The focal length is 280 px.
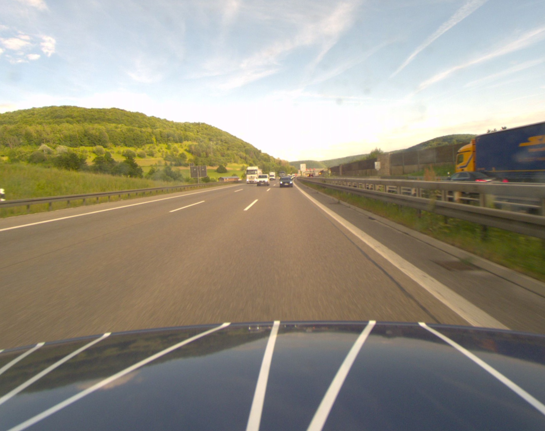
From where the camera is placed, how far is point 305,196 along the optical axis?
2228 centimetres

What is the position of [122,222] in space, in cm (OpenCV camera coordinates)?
(-591, 22, 1136)

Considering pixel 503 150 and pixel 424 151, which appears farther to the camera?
pixel 424 151

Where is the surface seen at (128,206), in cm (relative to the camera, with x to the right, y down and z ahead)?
(-901, -65, 1791)

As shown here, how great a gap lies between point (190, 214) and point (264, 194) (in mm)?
12280

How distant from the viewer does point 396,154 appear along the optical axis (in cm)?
6136

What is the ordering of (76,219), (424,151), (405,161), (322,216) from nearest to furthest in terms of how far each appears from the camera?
(322,216), (76,219), (424,151), (405,161)

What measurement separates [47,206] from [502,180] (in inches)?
1023

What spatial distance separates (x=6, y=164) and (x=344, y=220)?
2586 centimetres

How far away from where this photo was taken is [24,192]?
18.2 meters

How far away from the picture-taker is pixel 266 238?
7691 millimetres

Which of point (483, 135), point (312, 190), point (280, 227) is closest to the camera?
point (280, 227)

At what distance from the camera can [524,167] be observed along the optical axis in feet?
53.9

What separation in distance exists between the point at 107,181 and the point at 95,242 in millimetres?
22401

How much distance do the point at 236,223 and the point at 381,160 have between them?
65036mm

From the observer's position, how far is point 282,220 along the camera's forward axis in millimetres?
10610

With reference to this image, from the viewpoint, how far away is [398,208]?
28.0 ft

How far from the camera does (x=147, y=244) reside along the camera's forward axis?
7529mm

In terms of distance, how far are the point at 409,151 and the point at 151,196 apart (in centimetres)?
5088

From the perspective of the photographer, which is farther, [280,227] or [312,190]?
[312,190]

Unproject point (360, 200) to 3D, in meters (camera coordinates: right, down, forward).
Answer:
(4.34, -0.78, 13.86)

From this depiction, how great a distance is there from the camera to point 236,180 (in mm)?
70800

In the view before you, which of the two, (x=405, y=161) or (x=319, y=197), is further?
(x=405, y=161)
